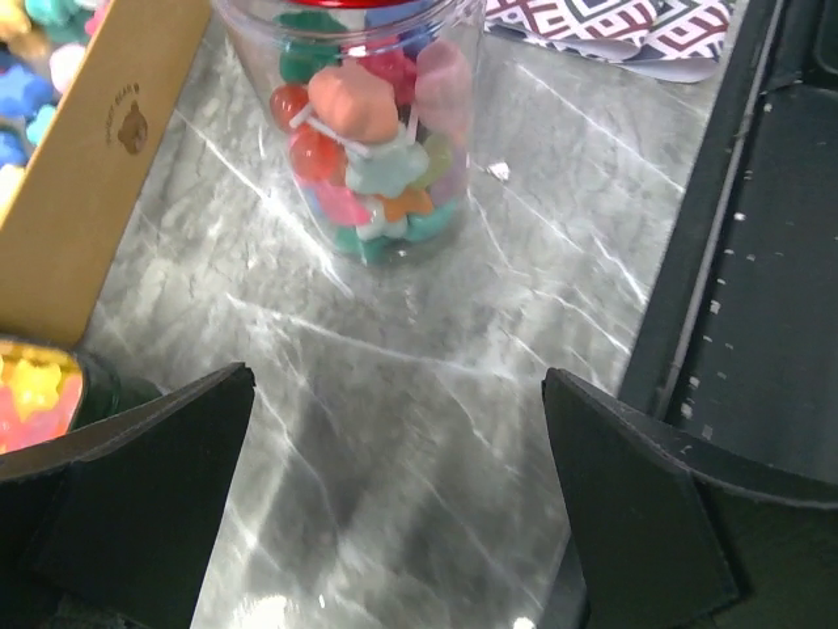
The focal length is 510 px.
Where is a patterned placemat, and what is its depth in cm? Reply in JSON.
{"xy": [671, 39], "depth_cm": 22.3}
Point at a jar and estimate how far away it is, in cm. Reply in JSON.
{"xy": [362, 84], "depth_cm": 12.2}
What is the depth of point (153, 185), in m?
0.218
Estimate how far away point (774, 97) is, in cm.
22.0
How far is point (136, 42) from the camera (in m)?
0.201
